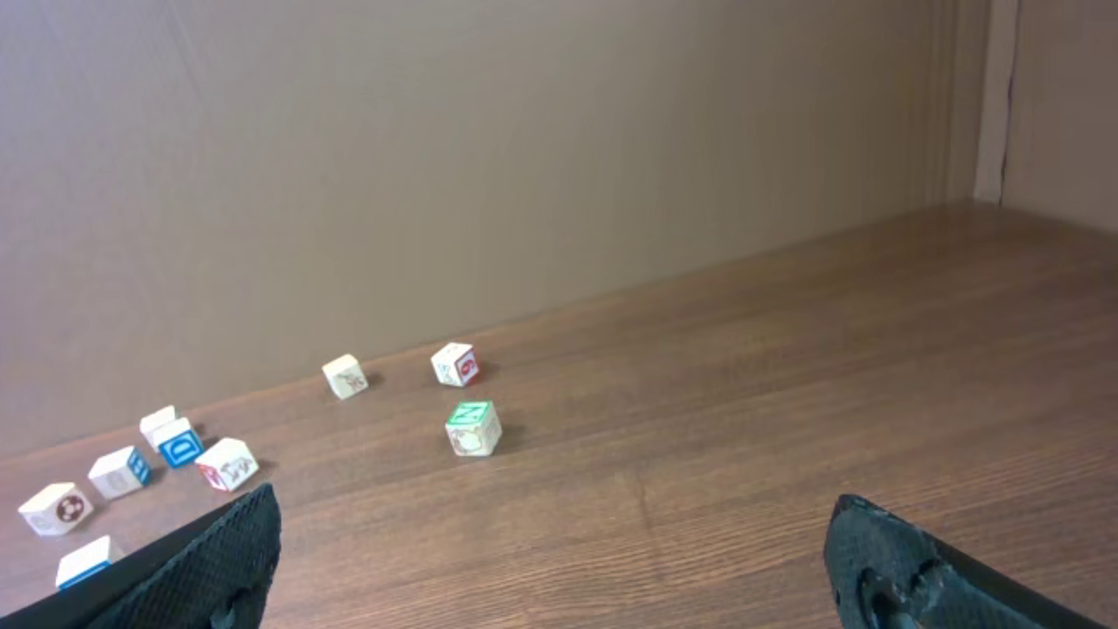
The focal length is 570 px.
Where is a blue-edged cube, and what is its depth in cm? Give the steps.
Position in the image: (177, 437)
Edges: (166, 423), (190, 462)
Size in the image = sqrt((190 - 166)^2 + (462 - 423)^2) = 46 px
Real size ≈ 4.3 cm
Depth = focal length * real size / size in the image = 570 * 4.3 / 46 = 53.3 cm
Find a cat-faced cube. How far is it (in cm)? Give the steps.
Position in the image: (227, 463)
Edges: (214, 447), (242, 482)
Size in the image = sqrt((242 - 214)^2 + (482 - 447)^2) = 45 px
Real size ≈ 3.7 cm
Depth = focal length * real size / size in the image = 570 * 3.7 / 45 = 46.9 cm
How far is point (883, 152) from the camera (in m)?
0.613
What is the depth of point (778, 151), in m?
0.599
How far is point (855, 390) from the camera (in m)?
0.393
